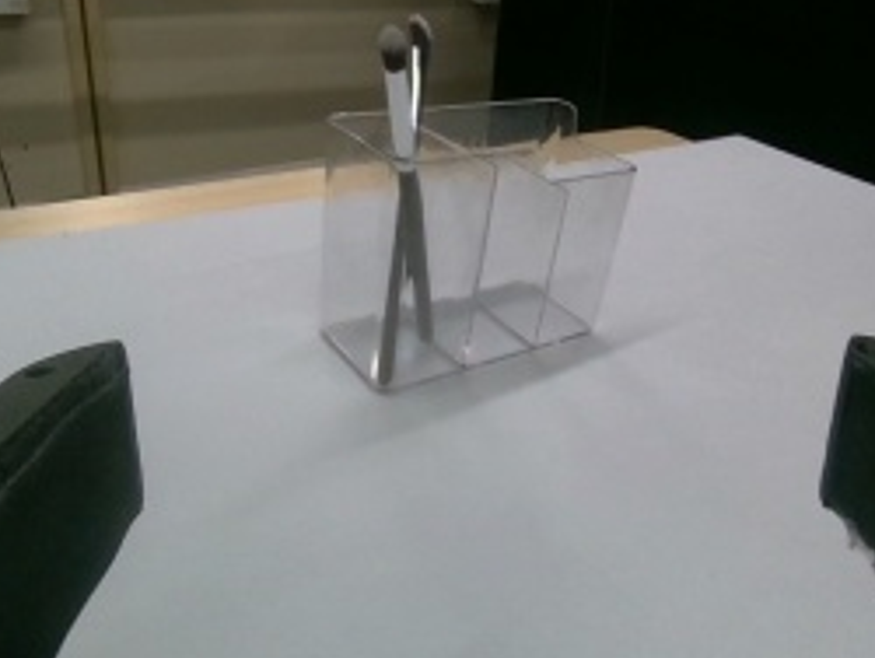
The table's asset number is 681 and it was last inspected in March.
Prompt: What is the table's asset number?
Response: 681

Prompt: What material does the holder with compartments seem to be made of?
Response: Clear plastic

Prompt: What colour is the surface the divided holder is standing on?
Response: White

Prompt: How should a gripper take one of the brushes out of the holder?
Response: Grip it gently by the upper part of the handle, below the bristles, and lift it straight up.

Prompt: Would you mind estimating how wide the organiser located at column 488, row 253 is (inches)? Digits only.
Response: 5.2

